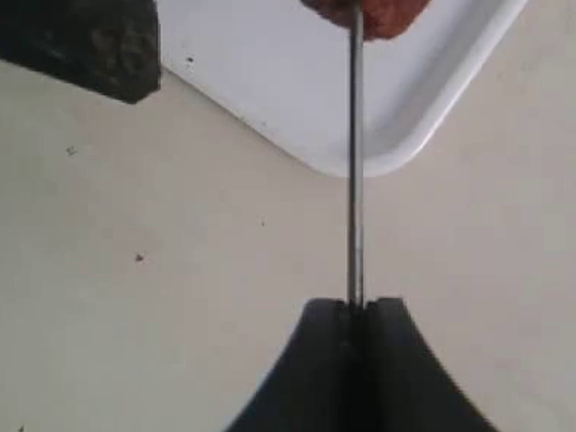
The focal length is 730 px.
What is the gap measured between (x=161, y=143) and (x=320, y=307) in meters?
0.192

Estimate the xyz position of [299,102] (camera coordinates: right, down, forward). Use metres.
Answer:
(0.004, -0.042, 0.272)

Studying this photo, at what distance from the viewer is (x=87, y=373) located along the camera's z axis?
291 mm

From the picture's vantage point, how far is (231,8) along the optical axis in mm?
286

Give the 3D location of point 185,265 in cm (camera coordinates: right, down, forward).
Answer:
(-3.8, 1.8, 28.2)

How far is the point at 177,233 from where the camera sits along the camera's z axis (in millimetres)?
285

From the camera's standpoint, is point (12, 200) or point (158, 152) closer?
point (158, 152)

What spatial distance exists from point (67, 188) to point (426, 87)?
0.490ft

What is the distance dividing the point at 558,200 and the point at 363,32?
0.149 m

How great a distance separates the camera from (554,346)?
0.234 m

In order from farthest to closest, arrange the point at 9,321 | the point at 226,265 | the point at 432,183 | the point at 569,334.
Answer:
1. the point at 9,321
2. the point at 226,265
3. the point at 432,183
4. the point at 569,334

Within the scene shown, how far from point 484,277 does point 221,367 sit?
0.099 meters

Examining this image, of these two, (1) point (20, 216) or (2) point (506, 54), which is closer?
(2) point (506, 54)

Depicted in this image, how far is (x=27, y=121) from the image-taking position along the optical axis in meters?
0.315

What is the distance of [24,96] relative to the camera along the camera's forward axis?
317 mm

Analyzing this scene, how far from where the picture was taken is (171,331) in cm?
28.1

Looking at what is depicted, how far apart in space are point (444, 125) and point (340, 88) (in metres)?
0.041

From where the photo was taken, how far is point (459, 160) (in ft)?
0.821

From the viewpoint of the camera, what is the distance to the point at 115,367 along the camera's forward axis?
0.942 ft

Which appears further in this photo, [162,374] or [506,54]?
[162,374]

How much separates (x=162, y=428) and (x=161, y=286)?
0.050 metres

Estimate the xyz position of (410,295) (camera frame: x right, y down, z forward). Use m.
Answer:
(0.042, 0.027, 0.251)

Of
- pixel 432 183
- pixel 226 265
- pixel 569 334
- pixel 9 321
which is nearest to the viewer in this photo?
pixel 569 334
